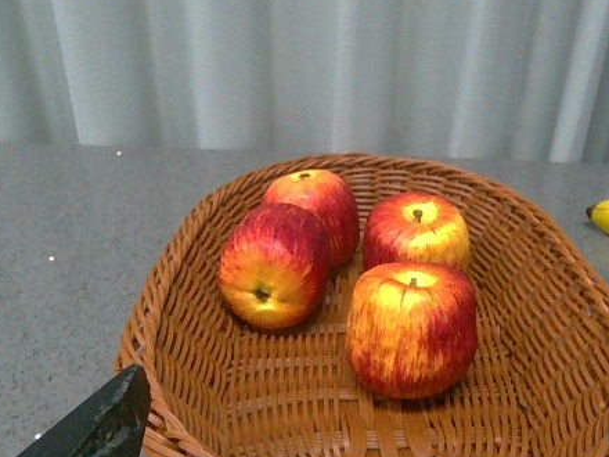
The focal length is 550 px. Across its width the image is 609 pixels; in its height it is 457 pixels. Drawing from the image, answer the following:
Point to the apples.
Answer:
[413,328]

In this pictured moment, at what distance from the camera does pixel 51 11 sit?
0.63m

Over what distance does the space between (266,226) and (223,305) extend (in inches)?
2.29

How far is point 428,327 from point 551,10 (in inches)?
19.57

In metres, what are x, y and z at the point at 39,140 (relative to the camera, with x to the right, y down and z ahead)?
(-0.341, -0.113, 0.725)

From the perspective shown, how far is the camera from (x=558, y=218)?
20.14 inches

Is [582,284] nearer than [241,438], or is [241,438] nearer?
[241,438]

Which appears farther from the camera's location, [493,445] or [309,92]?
[309,92]

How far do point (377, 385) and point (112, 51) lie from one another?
541 mm

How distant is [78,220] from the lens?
19.70 inches

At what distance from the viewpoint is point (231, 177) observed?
59.6 centimetres

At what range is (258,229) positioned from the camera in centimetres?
31.8

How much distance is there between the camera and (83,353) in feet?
1.11

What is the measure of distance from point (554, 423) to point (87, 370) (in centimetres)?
25.5

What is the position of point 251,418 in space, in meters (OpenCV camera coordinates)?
(-0.027, 0.095, 0.272)

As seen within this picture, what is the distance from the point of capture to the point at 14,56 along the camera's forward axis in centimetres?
67.2

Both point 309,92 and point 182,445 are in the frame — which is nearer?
point 182,445

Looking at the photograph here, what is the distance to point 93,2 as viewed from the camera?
62.3 centimetres
